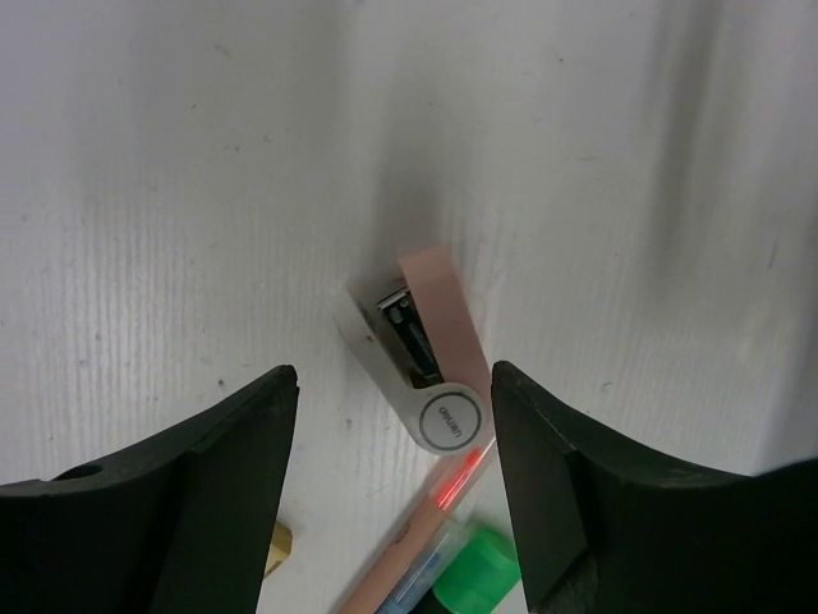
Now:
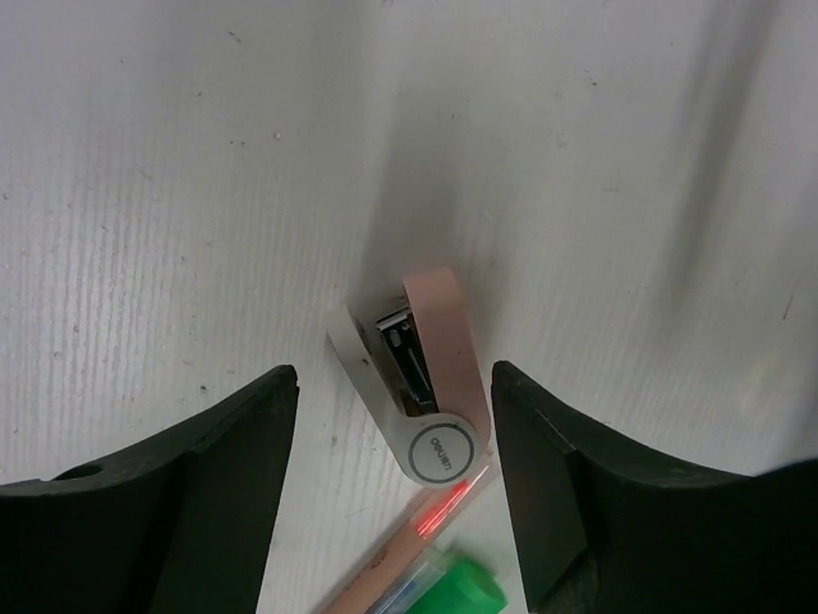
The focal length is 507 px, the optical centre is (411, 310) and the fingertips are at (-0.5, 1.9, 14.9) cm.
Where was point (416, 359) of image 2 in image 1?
[417, 333]
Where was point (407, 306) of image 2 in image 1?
[404, 285]
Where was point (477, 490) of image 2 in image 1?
[489, 458]
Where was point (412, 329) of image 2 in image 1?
[411, 306]
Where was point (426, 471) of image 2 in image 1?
[437, 439]
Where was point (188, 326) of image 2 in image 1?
[202, 325]
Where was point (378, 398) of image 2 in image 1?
[385, 373]
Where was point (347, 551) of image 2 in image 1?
[372, 530]
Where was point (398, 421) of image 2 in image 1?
[406, 394]
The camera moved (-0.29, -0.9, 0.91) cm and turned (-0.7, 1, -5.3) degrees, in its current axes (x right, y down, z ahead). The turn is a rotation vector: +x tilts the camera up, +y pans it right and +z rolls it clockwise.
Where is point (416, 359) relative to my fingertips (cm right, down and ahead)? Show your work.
Match in image 1: (417, 333)
Lens distortion: small
With the camera's turn undone = (417, 333) rotated by (0.7, -1, 5.3) degrees = (406, 327)
Shift in y = 327 − 359 = -32 px
Pixels from centre = 327 − 310 = 17 px
Depth = (focal length × move down − pixels from centre × move ahead) / shift = (507 × (-0.9) − 17 × 0.91) / (-32) = (-456.3 − 15.47) / (-32) = -471.77 / (-32) = 14.7 cm
Right of the camera = (x − centre x) × depth / focal length = (416 − 411) × 14.7 / 507 = 0.1 cm
Down from the camera = (y − centre y) × depth / focal length = (359 − 310) × 14.7 / 507 = 1.4 cm
Offset = (right, down, depth) − fingertips = (0.1, 1.4, 14.7) − (-0.5, 1.9, 14.9) = (0.6, -0.5, -0.2) cm
Between the fingers? yes
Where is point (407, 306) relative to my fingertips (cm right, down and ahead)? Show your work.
Match in image 1: (404, 285)
Lens distortion: small
With the camera's turn undone = (404, 285) rotated by (0.7, -1, 5.3) degrees = (398, 278)
Shift in y = 278 − 306 = -28 px
Pixels from centre = 278 − 310 = -32 px
Depth = (focal length × move down − pixels from centre × move ahead) / shift = (507 × (-0.9) − (-32) × 0.91) / (-28) = (-456.3 − (-29.12)) / (-28) = -427.18 / (-28) = 15.3 cm
Right of the camera = (x − centre x) × depth / focal length = (407 − 411) × 15.3 / 507 = -0.1 cm
Down from the camera = (y − centre y) × depth / focal length = (306 − 310) × 15.3 / 507 = -0.1 cm
Offset = (right, down, depth) − fingertips = (-0.1, -0.1, 15.3) − (-0.5, 1.9, 14.9) = (0.4, -2.0, 0.4) cm
Between the fingers? no
